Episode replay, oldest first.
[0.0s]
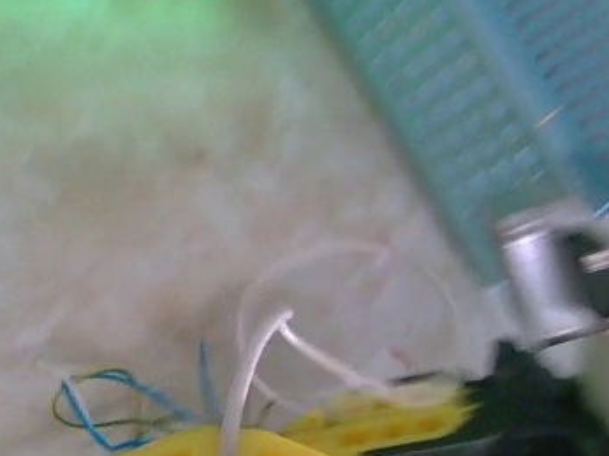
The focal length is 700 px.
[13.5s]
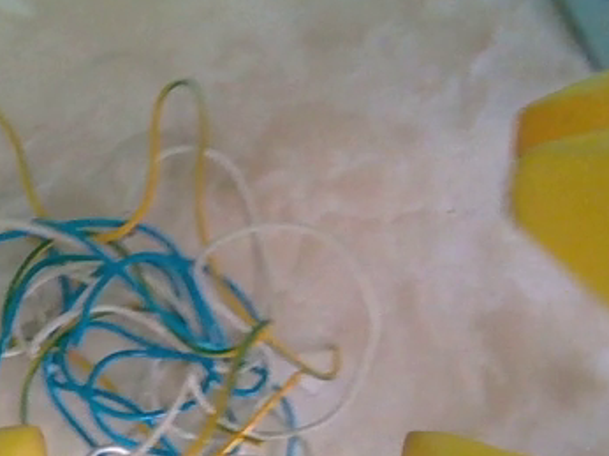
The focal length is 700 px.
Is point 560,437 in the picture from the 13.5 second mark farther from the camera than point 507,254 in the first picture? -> yes
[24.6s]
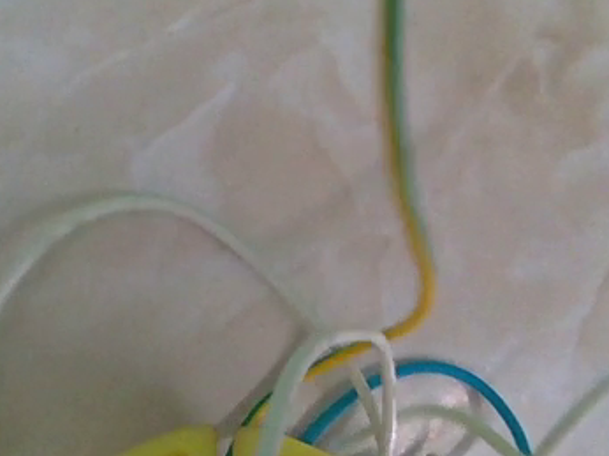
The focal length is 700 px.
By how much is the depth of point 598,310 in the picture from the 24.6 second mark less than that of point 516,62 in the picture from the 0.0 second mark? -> 17.2 in
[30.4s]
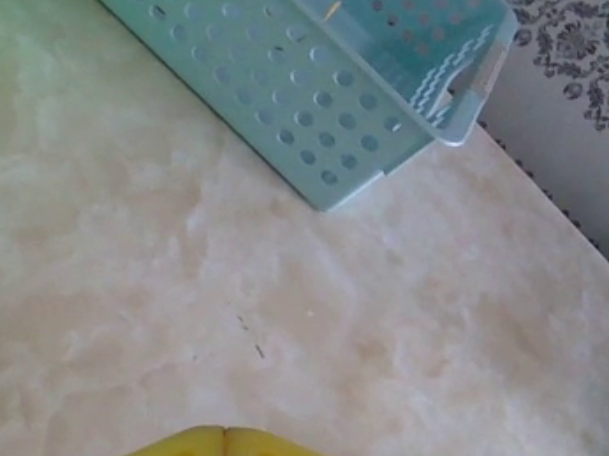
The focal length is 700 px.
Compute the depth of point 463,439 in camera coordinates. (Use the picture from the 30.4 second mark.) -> 13.8 in
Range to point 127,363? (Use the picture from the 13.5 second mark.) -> 7.5 in
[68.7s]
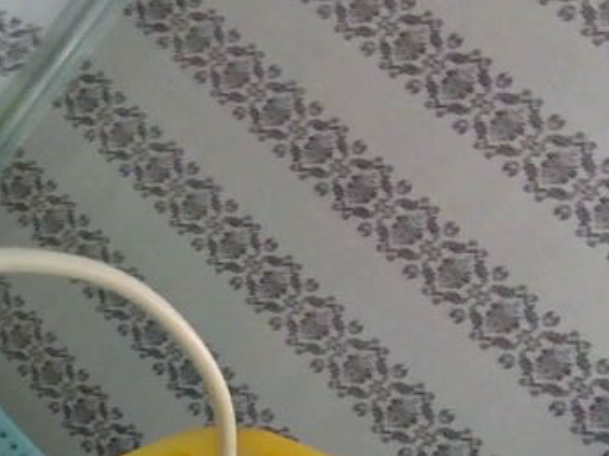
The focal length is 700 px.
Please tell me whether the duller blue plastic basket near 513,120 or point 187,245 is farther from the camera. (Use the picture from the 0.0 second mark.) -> the duller blue plastic basket near 513,120
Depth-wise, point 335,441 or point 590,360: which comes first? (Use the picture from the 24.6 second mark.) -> point 335,441
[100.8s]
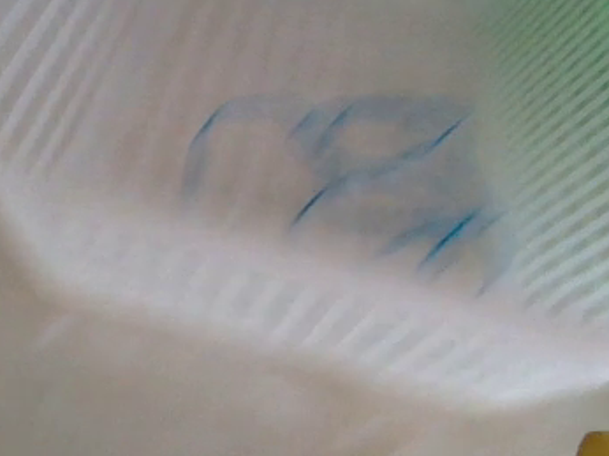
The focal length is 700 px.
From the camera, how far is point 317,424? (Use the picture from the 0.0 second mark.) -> 9.1 in
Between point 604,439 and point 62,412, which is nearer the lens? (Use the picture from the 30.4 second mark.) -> point 62,412
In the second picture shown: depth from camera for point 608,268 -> 4.8 in
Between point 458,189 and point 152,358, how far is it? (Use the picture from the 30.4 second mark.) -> 11.0 in
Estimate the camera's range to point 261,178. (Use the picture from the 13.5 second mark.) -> 8.9 in
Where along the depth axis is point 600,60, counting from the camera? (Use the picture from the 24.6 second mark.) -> 5.2 in
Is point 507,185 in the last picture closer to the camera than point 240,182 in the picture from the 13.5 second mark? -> no
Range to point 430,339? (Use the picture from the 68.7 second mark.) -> 27.2 in
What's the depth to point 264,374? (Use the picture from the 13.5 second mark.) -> 7.8 in
